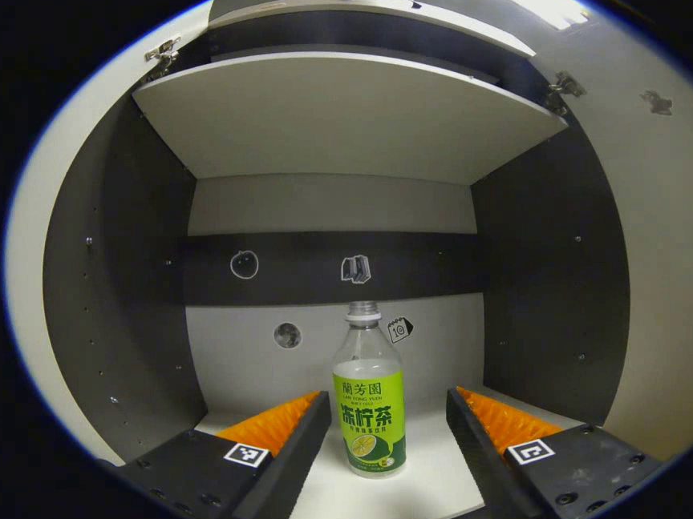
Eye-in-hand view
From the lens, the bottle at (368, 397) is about 178 mm away.
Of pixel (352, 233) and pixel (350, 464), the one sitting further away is pixel (352, 233).
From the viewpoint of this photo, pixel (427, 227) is 403 mm away.
